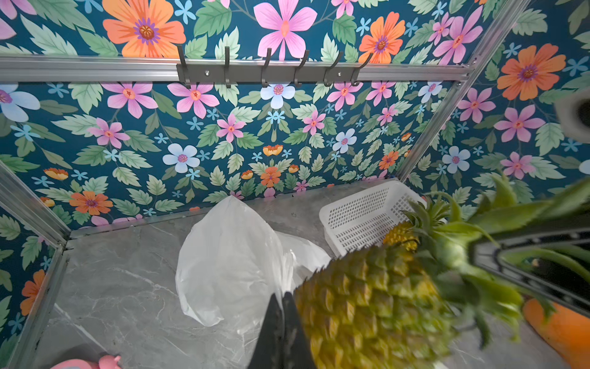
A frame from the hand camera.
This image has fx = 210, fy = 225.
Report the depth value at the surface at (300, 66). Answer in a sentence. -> The camera is 43 cm from the surface at (300, 66).
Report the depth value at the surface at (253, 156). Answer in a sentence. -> The camera is 61 cm from the surface at (253, 156).
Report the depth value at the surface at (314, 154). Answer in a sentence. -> The camera is 69 cm from the surface at (314, 154).
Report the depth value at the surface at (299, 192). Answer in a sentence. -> The camera is 77 cm from the surface at (299, 192).
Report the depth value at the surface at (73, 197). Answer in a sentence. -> The camera is 52 cm from the surface at (73, 197).
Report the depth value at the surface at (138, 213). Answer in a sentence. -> The camera is 62 cm from the surface at (138, 213).
